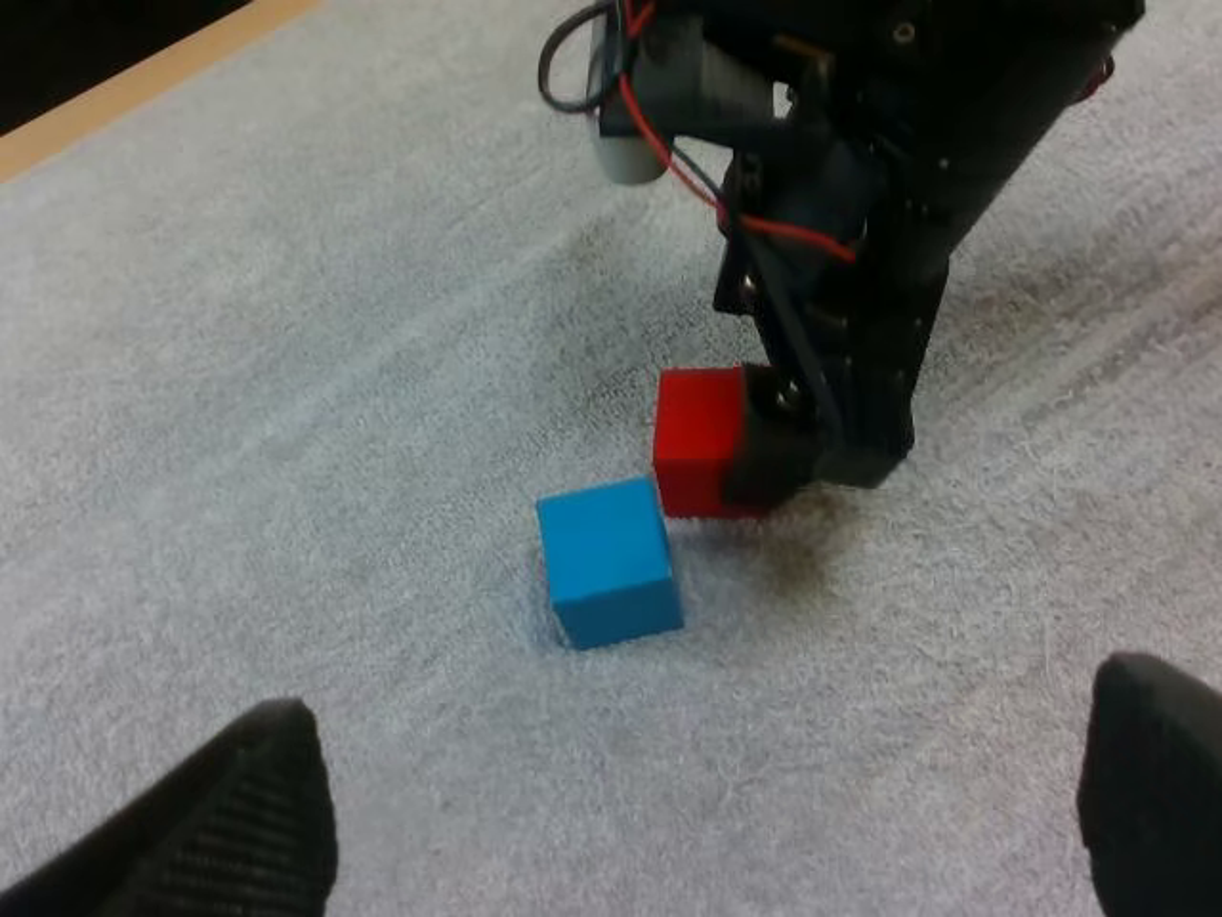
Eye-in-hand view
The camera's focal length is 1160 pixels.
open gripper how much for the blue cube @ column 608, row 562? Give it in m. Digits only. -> 0.039
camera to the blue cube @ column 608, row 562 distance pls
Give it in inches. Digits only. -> 14.2
